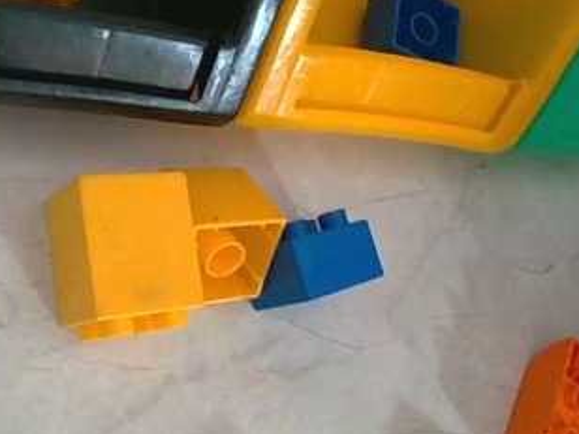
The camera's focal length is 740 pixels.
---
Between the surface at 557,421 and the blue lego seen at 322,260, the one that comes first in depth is the blue lego seen at 322,260.
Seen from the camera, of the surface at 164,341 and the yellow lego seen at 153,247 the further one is the surface at 164,341.
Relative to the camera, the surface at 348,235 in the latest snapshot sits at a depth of 0.234 meters.
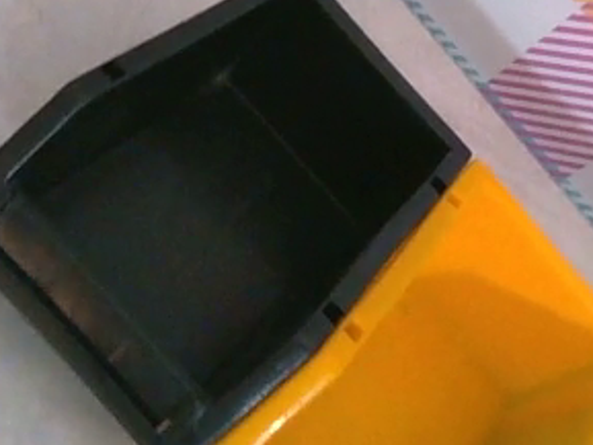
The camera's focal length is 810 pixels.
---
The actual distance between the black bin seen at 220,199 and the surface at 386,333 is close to 0.102 meters.
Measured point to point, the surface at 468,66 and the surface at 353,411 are 0.286 meters apart.
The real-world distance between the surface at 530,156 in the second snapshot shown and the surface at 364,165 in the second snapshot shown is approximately 0.185 meters.
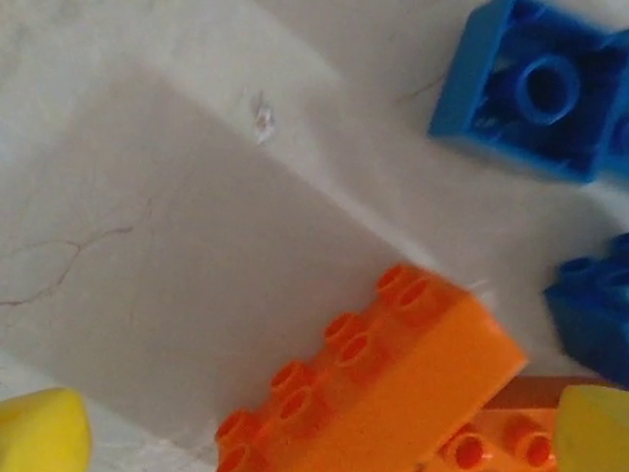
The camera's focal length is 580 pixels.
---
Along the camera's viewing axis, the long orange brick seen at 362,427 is 0.110 meters out.
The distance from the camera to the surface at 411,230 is 0.139 meters.
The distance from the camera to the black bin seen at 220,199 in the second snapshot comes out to 0.379 meters.
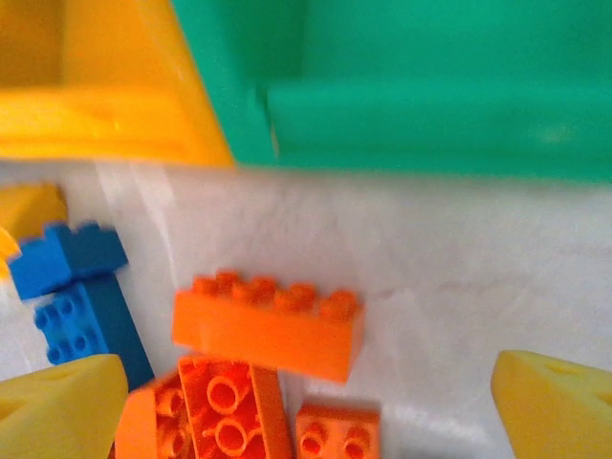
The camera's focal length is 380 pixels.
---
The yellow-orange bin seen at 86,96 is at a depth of 0.122 meters.
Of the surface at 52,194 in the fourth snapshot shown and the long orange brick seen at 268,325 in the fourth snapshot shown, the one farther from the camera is the surface at 52,194 in the fourth snapshot shown.
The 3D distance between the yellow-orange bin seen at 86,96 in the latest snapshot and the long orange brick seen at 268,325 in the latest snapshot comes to 0.095 meters.
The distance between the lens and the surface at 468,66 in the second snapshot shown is 0.555 meters.
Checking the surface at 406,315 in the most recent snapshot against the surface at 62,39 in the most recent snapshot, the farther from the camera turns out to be the surface at 62,39 in the most recent snapshot.
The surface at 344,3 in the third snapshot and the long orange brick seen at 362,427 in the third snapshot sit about 0.091 meters from each other.
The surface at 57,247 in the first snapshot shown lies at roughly 0.205 meters from the camera.
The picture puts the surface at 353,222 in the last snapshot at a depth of 0.143 meters.
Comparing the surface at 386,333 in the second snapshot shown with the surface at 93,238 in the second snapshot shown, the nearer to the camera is the surface at 93,238 in the second snapshot shown.
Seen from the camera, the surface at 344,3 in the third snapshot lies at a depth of 0.129 meters.
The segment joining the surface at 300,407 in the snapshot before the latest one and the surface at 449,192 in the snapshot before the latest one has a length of 0.062 meters.
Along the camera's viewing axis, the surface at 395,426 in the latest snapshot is 0.142 meters out.
